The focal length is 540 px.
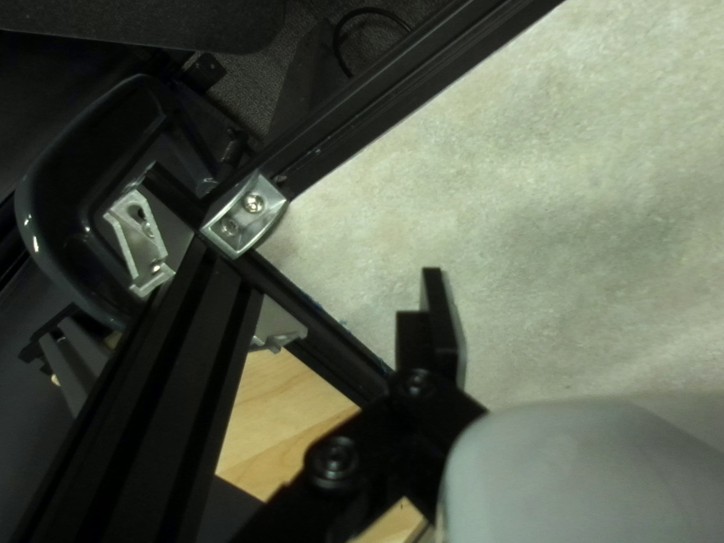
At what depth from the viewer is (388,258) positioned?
25.0cm

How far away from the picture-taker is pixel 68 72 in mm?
804

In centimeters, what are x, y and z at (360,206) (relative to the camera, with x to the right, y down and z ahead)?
(-0.1, -2.8, 23.3)

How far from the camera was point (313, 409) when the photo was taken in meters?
0.322

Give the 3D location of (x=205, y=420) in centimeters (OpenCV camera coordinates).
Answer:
(-5.1, 4.9, 17.7)

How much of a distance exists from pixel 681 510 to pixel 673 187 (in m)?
0.199

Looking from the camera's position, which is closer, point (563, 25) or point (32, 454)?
point (563, 25)

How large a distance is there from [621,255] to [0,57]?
81.5cm

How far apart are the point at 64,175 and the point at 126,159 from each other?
0.144ft

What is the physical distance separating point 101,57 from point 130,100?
0.700m

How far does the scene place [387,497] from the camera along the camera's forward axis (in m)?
0.102

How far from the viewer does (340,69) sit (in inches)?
42.57

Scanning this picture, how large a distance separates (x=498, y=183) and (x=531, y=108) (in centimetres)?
3.4

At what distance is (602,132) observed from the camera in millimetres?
212

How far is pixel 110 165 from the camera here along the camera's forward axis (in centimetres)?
26.3

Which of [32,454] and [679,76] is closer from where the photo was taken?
[679,76]

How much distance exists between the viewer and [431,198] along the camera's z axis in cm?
23.0

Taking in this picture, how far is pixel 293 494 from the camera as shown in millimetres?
93

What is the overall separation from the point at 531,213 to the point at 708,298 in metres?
0.109

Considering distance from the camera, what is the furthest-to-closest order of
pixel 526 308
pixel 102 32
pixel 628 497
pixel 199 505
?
pixel 102 32 → pixel 526 308 → pixel 199 505 → pixel 628 497

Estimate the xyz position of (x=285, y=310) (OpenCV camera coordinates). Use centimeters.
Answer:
(-3.4, 1.8, 24.3)

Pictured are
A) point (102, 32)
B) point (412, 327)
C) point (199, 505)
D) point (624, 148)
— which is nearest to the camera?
point (412, 327)

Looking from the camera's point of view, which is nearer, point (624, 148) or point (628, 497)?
point (628, 497)
